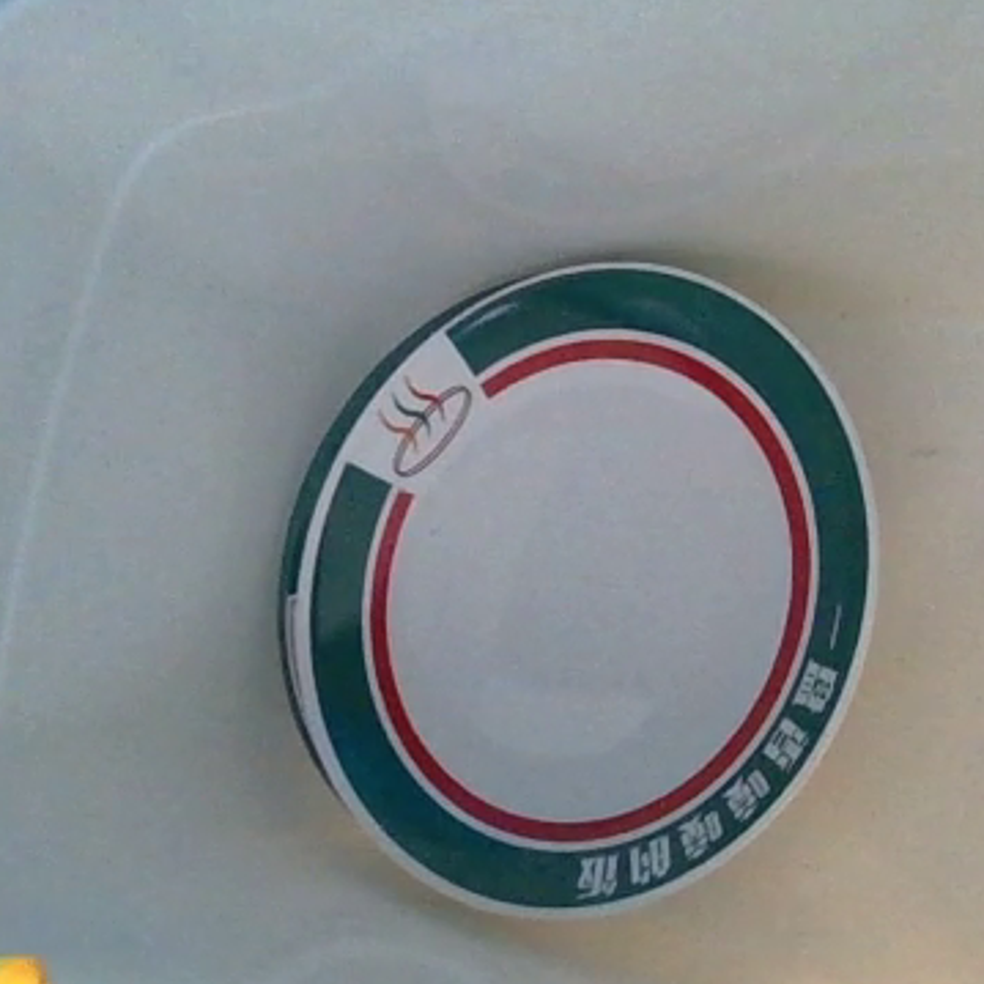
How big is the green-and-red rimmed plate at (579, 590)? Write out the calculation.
Real size ≈ 17.9 cm
Edge pixels: (578, 267), (578, 911)
Size in the image = 911 - 267 = 644 px
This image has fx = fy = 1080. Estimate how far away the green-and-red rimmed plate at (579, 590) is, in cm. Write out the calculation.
Depth = focal length * real size / size in the image = 1080 * 17.9 / 644 = 30.0 cm
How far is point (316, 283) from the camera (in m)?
0.338
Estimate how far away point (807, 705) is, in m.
0.258
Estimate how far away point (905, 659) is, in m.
0.294
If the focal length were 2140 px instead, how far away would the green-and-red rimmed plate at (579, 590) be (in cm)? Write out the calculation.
Depth = focal length * real size / size in the image = 2140 * 17.9 / 644 = 59.5 cm
